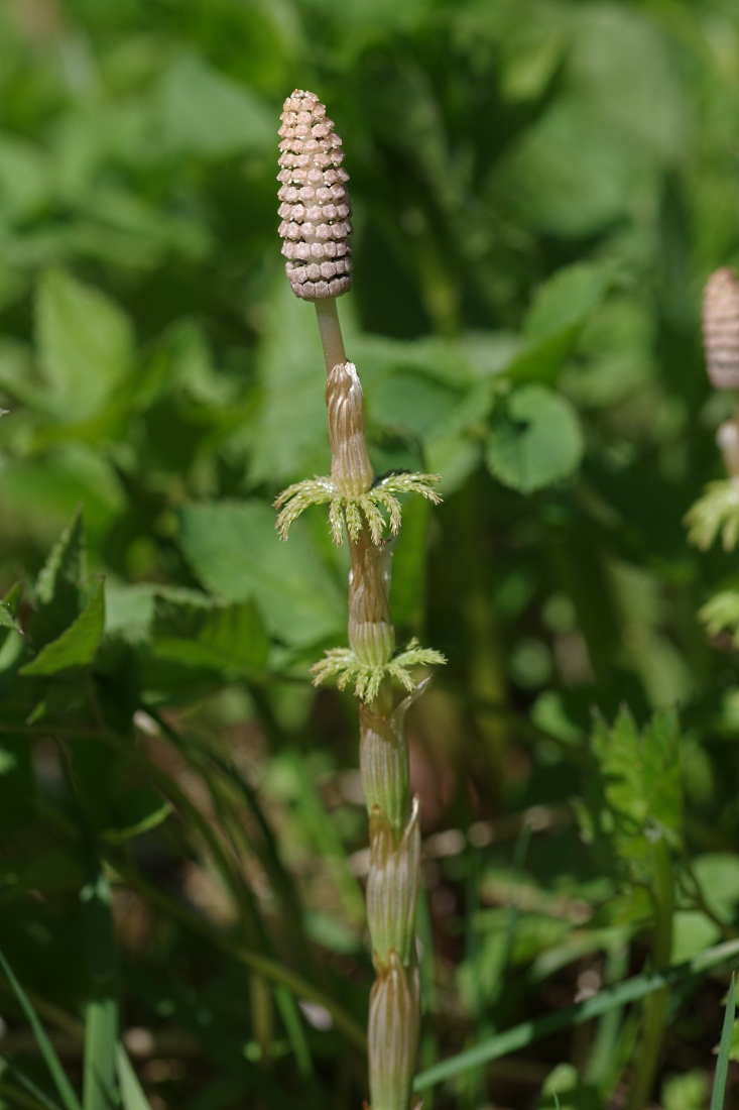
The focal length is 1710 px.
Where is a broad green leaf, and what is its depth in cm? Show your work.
Pixel: (264, 569)
Endpoints: (185, 508), (342, 630)
Span in pixels = √((342 − 185)² + (630 − 508)²) = 199 px
Actual span ≈ 3.0 cm
Distance = focal length × actual span / span in pixels = 1710 × 3.0 / 199 = 25.8 cm
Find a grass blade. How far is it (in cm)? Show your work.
Pixel: (294, 1029)
Endpoints: (278, 985), (309, 1075)
Span in pixels = √((309 − 278)² + (1075 − 985)²) = 95 px
Actual span ≈ 1.3 cm
Distance = focal length × actual span / span in pixels = 1710 × 1.3 / 95 = 23.4 cm
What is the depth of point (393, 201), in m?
0.333
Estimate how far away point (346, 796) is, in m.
0.354
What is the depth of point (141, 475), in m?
0.308
